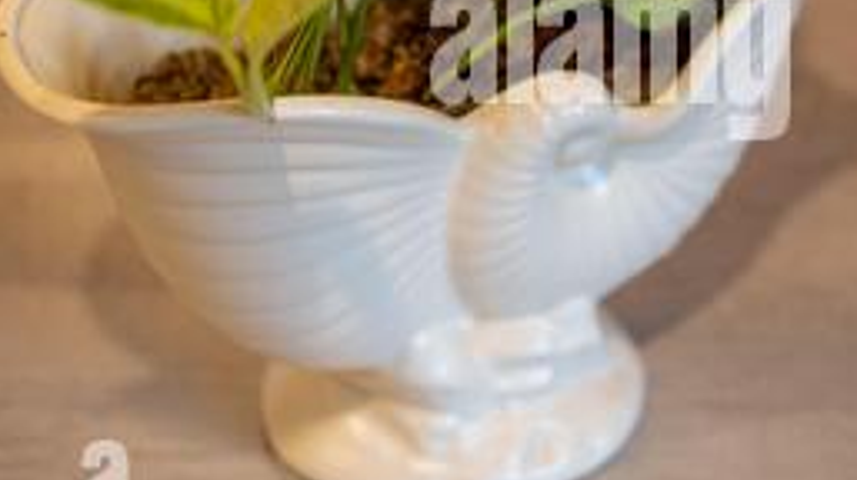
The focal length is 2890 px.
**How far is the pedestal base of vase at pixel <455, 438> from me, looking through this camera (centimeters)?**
roughly 75.6 centimeters

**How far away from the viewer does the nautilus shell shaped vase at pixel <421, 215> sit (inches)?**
roughly 27.2 inches

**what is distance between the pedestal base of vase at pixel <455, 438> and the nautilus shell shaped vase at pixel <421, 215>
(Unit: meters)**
roughly 0.089 meters

